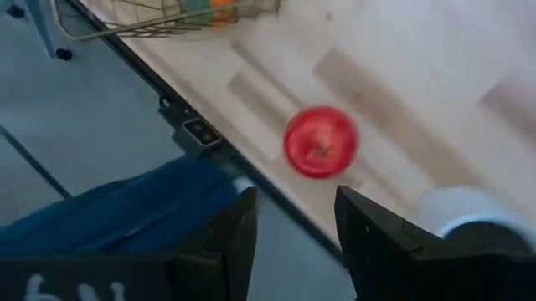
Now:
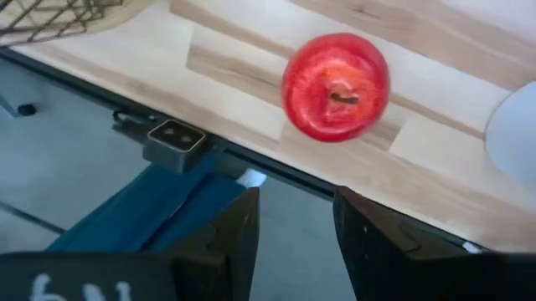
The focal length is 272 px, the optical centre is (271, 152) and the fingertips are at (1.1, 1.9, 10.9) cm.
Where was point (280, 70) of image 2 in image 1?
[290, 116]
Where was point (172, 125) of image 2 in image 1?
[201, 124]
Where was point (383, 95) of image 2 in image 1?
[349, 157]
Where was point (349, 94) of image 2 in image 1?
[326, 149]
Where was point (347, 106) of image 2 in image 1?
[322, 156]
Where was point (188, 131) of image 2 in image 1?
[209, 131]
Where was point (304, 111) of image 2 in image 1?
[295, 149]
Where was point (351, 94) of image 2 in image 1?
[327, 149]
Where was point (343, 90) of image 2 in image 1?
[323, 145]
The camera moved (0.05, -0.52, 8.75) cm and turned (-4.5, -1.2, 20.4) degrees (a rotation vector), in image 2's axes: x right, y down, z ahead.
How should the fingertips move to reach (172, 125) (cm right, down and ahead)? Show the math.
In image 1: (201, 124)
Lens distortion: small
Corrected for the turn = (201, 124) rotated by (4.5, 1.2, -20.4) degrees = (197, 128)
Disparity in x = 197 - 172 = 25 px
Pixels from centre = 197 - 271 = -74 px
Depth = (focal length * move right - pixels from centre * move ahead) / disparity = (272 * 0.05 - (-74) * 8.75) / 25 = (13.6 - (-647.5)) / 25 = 661.1 / 25 = 26.4 cm
Right of the camera = (x - centre x) * depth / focal length = (172 - 271) * 26.4 / 272 = -9.6 cm
Down from the camera = (y - centre y) * depth / focal length = (125 - 152) * 26.4 / 272 = -2.6 cm
From the fingertips = (right, down, depth) - fingertips = (-9.6, -2.6, 26.4) - (1.1, 1.9, 10.9) = (-10.7, -4.5, 15.5) cm
Is that point where the fingertips would close? no
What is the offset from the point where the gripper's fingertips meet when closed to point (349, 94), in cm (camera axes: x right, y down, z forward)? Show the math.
In image 1: (326, 149)
Lens distortion: small
Corrected for the turn = (326, 149) rotated by (4.5, 1.2, -20.4) degrees = (324, 108)
Disparity in x = 324 - 349 = -25 px
Pixels from centre = 324 - 271 = 53 px
Depth = (focal length * move right - pixels from centre * move ahead) / disparity = (272 * 0.05 - 53 * 8.75) / (-25) = (13.6 - 463.75) / (-25) = -450.15 / (-25) = 18.0 cm
Right of the camera = (x - centre x) * depth / focal length = (349 - 271) * 18.0 / 272 = 5.2 cm
Down from the camera = (y - centre y) * depth / focal length = (94 - 152) * 18.0 / 272 = -3.8 cm
From the fingertips = (right, down, depth) - fingertips = (5.2, -3.8, 18.0) - (1.1, 1.9, 10.9) = (4.1, -5.7, 7.1) cm
Is that point where the fingertips would close? no
